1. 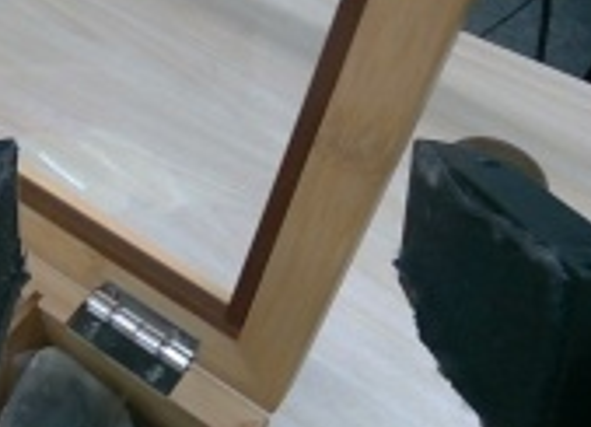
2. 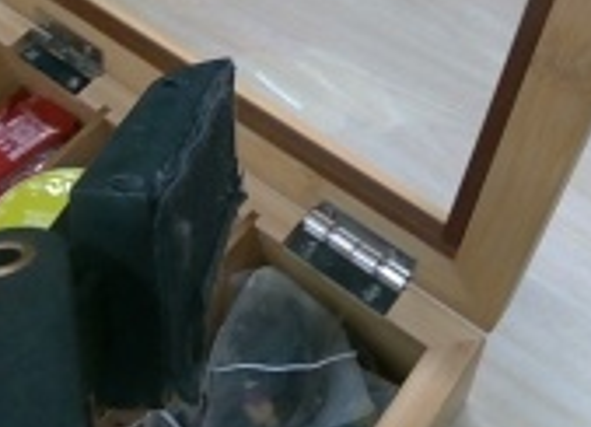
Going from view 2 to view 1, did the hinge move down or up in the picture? down
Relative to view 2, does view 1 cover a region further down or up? up
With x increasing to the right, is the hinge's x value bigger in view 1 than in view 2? no
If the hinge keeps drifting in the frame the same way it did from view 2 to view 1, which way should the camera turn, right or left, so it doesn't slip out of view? left
